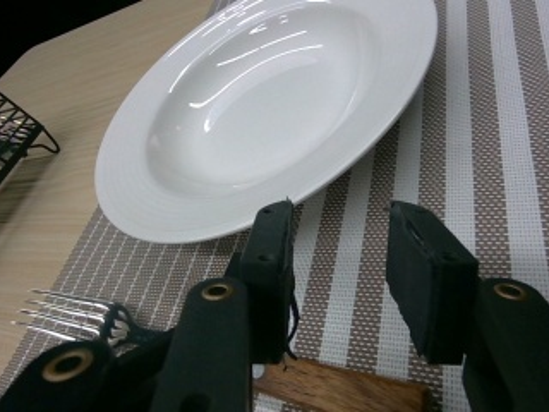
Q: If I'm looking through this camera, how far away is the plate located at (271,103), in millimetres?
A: Close to 243 millimetres.
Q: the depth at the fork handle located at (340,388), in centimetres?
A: The depth is 12.7 centimetres.
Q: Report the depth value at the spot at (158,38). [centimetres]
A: Around 43.4 centimetres.
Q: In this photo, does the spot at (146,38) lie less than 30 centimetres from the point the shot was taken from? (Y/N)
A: N
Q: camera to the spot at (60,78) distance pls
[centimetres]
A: The spot at (60,78) sits about 52.2 centimetres away.
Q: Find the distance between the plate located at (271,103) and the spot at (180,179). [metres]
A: That's roughly 0.075 metres.
